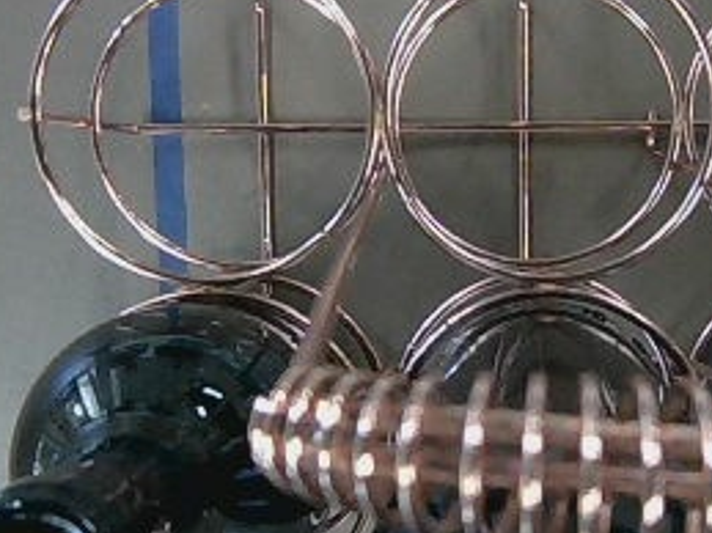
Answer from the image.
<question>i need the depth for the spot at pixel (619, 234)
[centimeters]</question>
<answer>Estimated at 41 cm.</answer>
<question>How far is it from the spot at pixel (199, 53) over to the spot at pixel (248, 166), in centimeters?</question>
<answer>Estimated: 4 cm.</answer>
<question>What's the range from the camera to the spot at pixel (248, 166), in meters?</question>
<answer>It's 0.44 m away.</answer>
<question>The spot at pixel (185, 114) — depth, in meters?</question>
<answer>It's 0.44 m away.</answer>
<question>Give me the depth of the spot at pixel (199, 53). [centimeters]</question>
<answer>The spot at pixel (199, 53) sits about 44 cm away.</answer>
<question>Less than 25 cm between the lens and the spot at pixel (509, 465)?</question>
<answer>yes</answer>
